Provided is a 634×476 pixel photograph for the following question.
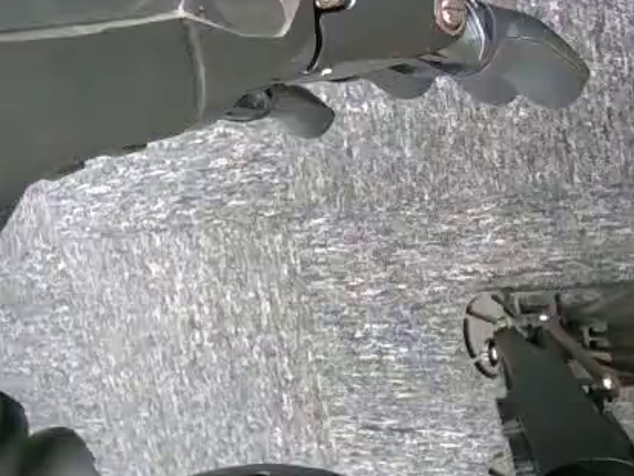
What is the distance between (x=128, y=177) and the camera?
82.2cm

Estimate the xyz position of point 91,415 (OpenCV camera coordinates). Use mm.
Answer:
(-305, 245, 955)

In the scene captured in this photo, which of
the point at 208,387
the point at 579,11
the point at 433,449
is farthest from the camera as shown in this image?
the point at 208,387

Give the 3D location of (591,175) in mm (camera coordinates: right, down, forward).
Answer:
(221, -51, 509)

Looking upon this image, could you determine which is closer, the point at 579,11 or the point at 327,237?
the point at 579,11

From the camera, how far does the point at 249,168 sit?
28.10 inches

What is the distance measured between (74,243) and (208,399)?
272mm

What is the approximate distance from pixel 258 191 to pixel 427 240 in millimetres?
199

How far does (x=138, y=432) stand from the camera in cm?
90.1

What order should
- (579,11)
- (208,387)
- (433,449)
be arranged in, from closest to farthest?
(579,11) → (433,449) → (208,387)

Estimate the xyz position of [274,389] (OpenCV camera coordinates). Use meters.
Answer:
(-0.046, 0.170, 0.751)

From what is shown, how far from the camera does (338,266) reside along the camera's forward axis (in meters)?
0.670

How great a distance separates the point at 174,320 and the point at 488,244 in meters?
0.416

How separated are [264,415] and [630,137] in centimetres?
49.8

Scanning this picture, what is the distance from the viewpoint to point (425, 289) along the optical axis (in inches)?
24.20

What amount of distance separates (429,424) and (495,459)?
2.87 inches

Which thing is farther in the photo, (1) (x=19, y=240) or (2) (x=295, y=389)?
(1) (x=19, y=240)

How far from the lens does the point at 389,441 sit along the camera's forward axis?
671 millimetres

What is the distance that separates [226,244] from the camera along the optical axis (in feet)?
2.469

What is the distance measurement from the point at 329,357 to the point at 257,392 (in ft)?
0.385

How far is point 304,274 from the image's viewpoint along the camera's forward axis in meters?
0.696

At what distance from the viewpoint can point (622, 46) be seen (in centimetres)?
48.0
